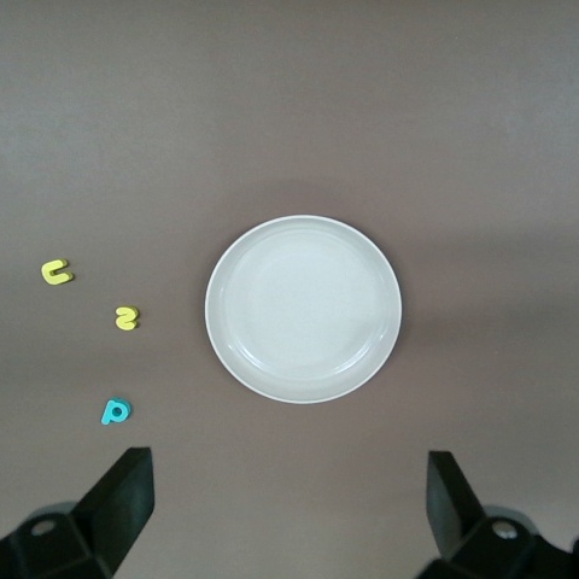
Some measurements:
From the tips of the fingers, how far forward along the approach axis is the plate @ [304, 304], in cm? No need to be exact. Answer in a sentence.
The plate @ [304, 304] lies ahead of the gripper tips, along the gripper axis, by 33 centimetres.

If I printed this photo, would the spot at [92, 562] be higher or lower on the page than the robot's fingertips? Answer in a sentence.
The spot at [92, 562] is lower in the photo.

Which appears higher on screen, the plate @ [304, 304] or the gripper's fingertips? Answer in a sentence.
The plate @ [304, 304] is higher in the image.

